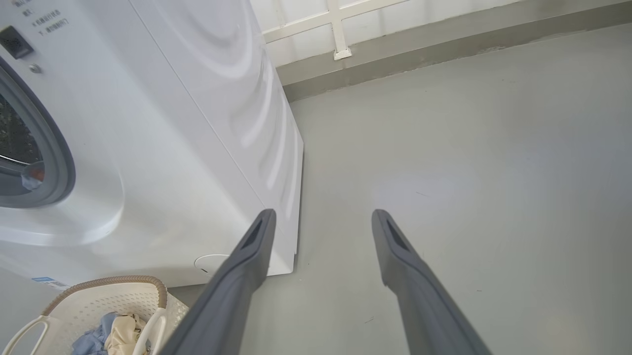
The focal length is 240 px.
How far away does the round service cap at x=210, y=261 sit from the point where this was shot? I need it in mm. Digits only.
403
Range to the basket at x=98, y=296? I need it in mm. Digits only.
424
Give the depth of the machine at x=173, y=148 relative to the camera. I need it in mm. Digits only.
233
